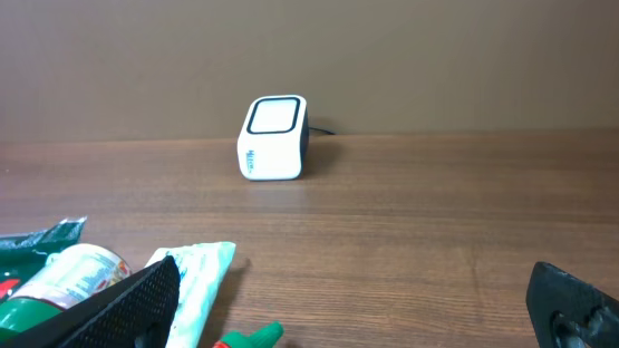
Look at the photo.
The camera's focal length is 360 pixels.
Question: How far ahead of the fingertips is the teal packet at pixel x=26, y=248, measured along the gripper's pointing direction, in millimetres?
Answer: About 222 mm

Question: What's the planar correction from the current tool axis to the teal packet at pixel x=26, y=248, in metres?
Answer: Left: 0.343 m, down: 0.181 m

